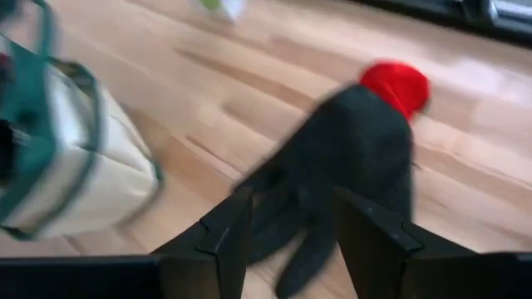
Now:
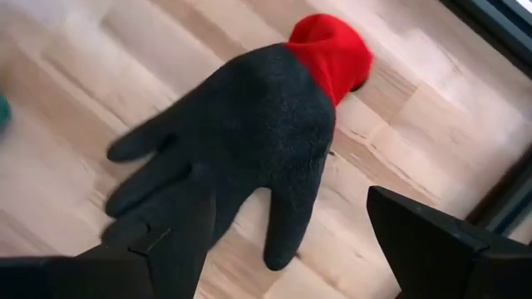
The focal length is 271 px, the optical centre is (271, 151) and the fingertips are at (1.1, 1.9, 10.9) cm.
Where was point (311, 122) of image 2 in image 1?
[389, 136]
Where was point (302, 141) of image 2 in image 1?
[386, 153]
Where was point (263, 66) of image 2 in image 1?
[344, 101]
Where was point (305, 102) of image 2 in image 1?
[381, 121]
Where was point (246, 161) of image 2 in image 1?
[341, 181]
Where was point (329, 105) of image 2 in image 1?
[403, 121]
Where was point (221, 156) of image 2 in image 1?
[320, 181]
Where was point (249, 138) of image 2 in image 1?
[341, 160]
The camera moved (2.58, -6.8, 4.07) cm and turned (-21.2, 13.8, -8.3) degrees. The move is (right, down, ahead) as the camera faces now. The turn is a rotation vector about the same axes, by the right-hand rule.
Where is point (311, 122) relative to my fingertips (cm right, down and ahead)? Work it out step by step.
In image 1: (389, 136)
Lens distortion: small
With the camera's turn undone = (389, 136) rotated by (21.2, -13.8, 8.3) degrees = (331, 47)
Parallax in y = 47 − 122 = -75 px
Pixels from centre = 47 − 151 = -104 px
Depth = (focal length × move down − pixels from centre × move ahead) / parallax = (271 × (-6.8) − (-104) × 4.07) / (-75) = (-1842.8 − (-423.28)) / (-75) = -1419.52 / (-75) = 18.9 cm
Right of the camera = (x − centre x) × depth / focal length = (311 − 271) × 18.9 / 271 = 2.8 cm
Down from the camera = (y − centre y) × depth / focal length = (122 − 151) × 18.9 / 271 = -2.0 cm
From the fingertips = (right, down, depth) − fingertips = (2.8, -2.0, 18.9) − (1.1, 1.9, 10.9) = (1.7, -3.9, 8.0) cm
Between the fingers? no
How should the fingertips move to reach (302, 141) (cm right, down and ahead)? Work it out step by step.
In image 1: (386, 153)
Lens distortion: small
With the camera's turn undone = (386, 153) rotated by (21.2, -13.8, 8.3) degrees = (324, 64)
Parallax in y = 64 − 141 = -77 px
Pixels from centre = 64 − 151 = -87 px
Depth = (focal length × move down − pixels from centre × move ahead) / parallax = (271 × (-6.8) − (-87) × 4.07) / (-77) = (-1842.8 − (-354.09)) / (-77) = -1488.71 / (-77) = 19.3 cm
Right of the camera = (x − centre x) × depth / focal length = (302 − 271) × 19.3 / 271 = 2.2 cm
Down from the camera = (y − centre y) × depth / focal length = (141 − 151) × 19.3 / 271 = -0.7 cm
From the fingertips = (right, down, depth) − fingertips = (2.2, -0.7, 19.3) − (1.1, 1.9, 10.9) = (1.1, -2.6, 8.4) cm
Between the fingers? no
